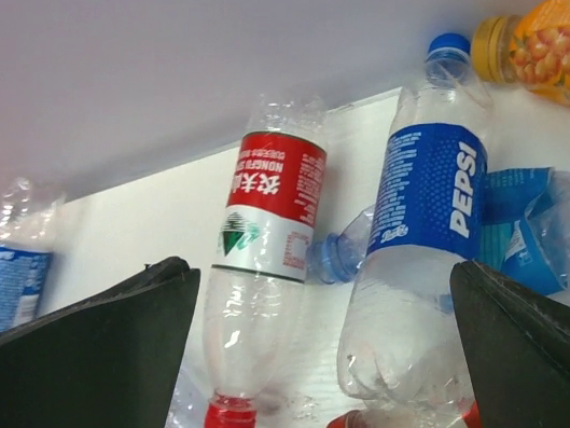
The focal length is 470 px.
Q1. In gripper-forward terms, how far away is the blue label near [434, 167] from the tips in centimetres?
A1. 8.6 centimetres

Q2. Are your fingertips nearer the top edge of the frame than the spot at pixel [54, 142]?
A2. No

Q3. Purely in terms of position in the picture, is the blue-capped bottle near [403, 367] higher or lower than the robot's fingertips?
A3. Lower

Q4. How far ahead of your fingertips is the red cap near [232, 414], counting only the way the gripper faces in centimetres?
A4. 0.5 centimetres

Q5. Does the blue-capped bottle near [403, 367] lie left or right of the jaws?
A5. Right

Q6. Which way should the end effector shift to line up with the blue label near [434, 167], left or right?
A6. Right

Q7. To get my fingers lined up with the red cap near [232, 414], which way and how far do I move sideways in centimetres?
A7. Left 5.8 centimetres

